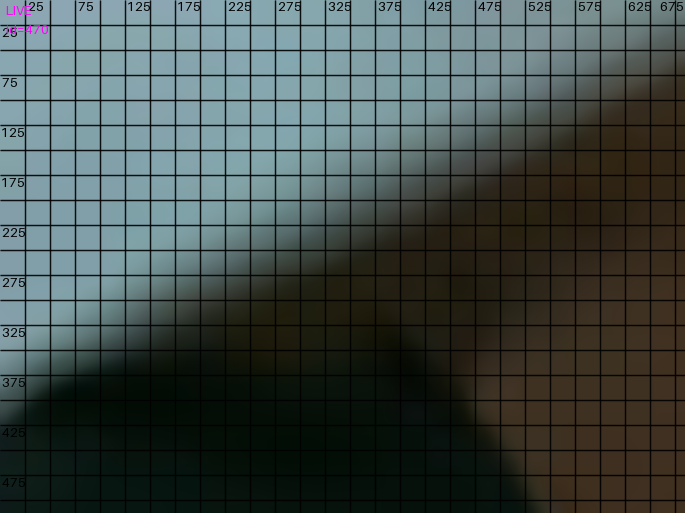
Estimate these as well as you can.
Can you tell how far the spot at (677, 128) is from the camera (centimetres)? 46.6 cm
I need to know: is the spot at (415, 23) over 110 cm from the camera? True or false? False
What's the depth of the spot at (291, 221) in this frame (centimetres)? 55.5 cm
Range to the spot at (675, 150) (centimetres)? 46.2 cm
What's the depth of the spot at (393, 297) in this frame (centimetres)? 50.5 cm
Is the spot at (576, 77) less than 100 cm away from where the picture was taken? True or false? True
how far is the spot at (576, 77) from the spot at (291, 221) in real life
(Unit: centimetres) 18.3 cm
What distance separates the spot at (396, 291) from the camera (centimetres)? 50.5 cm
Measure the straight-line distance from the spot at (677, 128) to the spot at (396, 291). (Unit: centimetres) 17.5 cm
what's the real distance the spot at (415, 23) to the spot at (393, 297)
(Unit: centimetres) 14.2 cm
